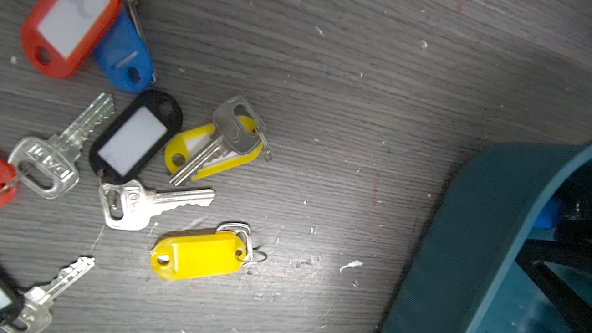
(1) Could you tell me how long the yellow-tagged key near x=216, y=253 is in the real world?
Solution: about 2.1 inches
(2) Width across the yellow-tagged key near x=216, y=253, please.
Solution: about 0.9 inches
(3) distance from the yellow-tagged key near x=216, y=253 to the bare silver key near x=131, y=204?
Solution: about 1.9 inches
